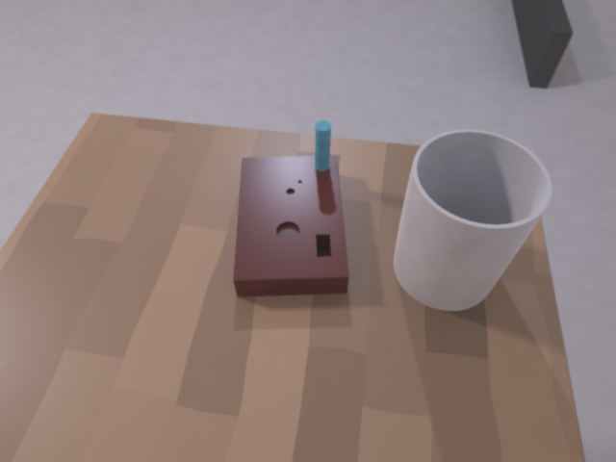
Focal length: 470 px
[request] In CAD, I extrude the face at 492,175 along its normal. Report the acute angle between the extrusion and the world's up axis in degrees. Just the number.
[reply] 89
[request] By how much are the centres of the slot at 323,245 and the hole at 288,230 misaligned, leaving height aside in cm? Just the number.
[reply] 4
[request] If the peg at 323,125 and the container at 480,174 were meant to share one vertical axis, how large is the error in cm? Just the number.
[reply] 16
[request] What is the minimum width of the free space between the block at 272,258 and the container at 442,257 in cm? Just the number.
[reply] 5
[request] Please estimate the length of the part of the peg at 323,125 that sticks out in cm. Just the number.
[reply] 6
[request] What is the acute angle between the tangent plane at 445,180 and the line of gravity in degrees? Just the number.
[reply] 1
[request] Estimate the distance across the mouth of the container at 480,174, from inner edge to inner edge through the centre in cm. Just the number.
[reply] 10
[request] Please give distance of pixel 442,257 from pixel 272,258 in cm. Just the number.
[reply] 16
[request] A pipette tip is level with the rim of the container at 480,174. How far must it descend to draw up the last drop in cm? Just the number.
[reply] 12
